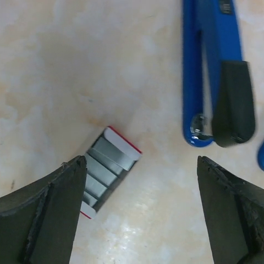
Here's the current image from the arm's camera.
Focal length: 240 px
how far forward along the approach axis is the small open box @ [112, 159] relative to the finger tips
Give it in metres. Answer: 0.032 m
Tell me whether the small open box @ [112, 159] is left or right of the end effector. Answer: Left
